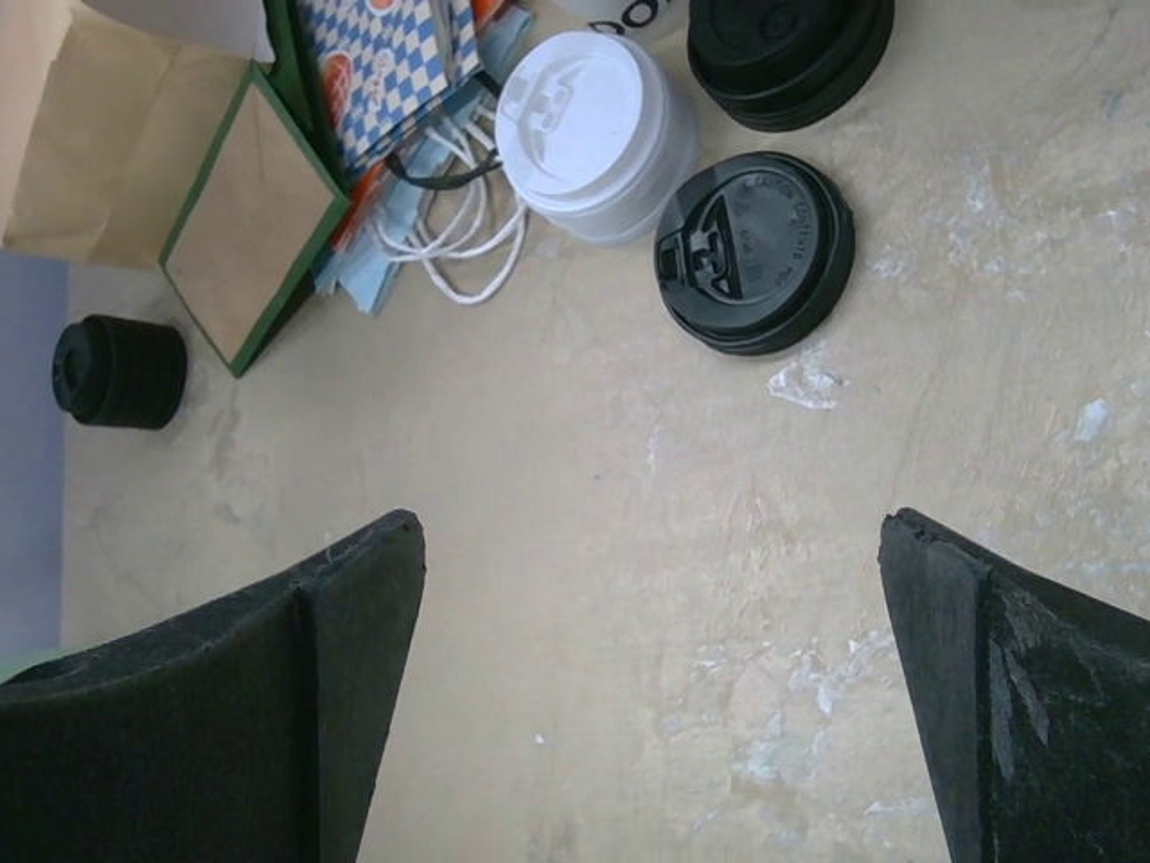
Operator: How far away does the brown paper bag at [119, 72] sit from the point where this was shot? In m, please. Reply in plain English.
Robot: The brown paper bag at [119, 72] appears at a camera distance of 0.473 metres.
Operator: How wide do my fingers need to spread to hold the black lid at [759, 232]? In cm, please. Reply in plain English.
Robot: To grasp the black lid at [759, 232], the gripper must open about 8.7 centimetres.
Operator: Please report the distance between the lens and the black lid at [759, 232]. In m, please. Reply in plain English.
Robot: The black lid at [759, 232] is at a depth of 0.336 metres.
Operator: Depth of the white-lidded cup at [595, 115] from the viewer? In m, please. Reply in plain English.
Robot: The range from the camera to the white-lidded cup at [595, 115] is 0.356 metres.
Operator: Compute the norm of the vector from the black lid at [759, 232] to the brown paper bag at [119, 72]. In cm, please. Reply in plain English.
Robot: Taking depth into account, the black lid at [759, 232] and the brown paper bag at [119, 72] are 42.2 centimetres apart.
